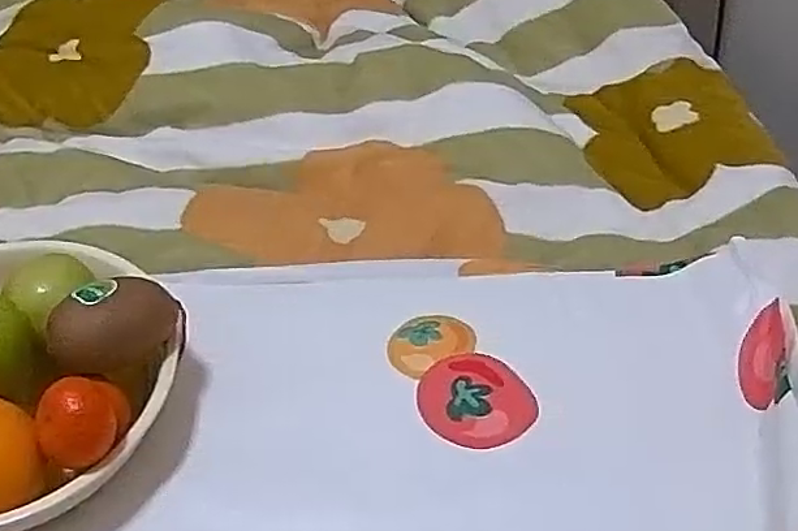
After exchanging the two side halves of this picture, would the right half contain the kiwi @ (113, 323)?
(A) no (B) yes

(B) yes

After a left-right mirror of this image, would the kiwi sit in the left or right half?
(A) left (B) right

(B) right

